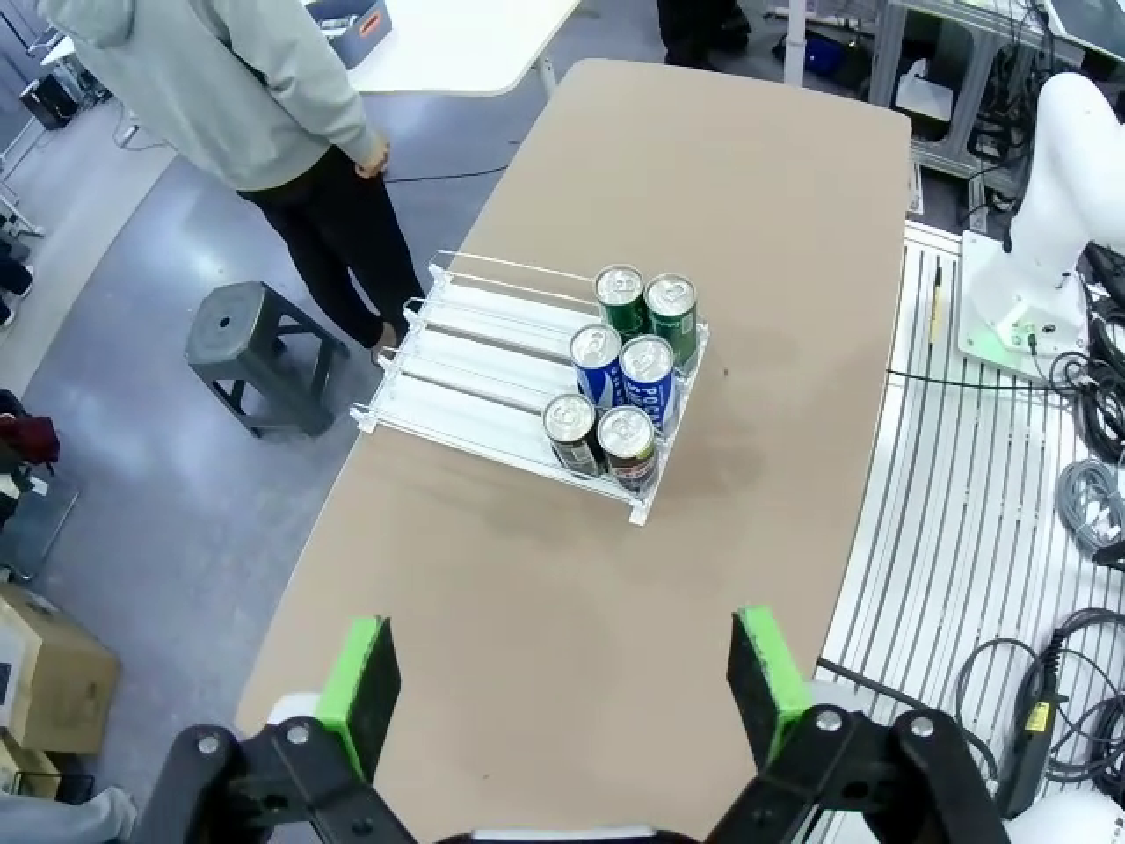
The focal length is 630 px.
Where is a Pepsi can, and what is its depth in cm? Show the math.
Pixel: (595, 347)
Edge pixels: (575, 369), (618, 365)
Size in pixels = sqrt((618 - 575)^2 + (369 - 365)^2) = 43 px
Real size ≈ 4.2 cm
Distance = focal length * real size / size in pixels = 630 * 4.2 / 43 = 61.5 cm
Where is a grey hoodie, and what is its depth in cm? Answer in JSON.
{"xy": [239, 83], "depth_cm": 84.3}
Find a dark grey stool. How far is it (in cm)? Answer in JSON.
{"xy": [236, 343], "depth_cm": 152.2}
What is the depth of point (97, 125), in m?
3.343
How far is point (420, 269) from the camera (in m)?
2.059
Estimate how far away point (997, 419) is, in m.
0.767
